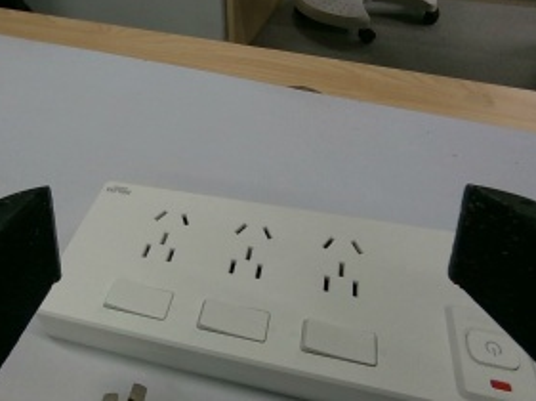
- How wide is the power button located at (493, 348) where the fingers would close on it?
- Just about 0.5 inches.
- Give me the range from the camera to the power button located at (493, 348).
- Roughly 6.3 inches from the viewpoint.
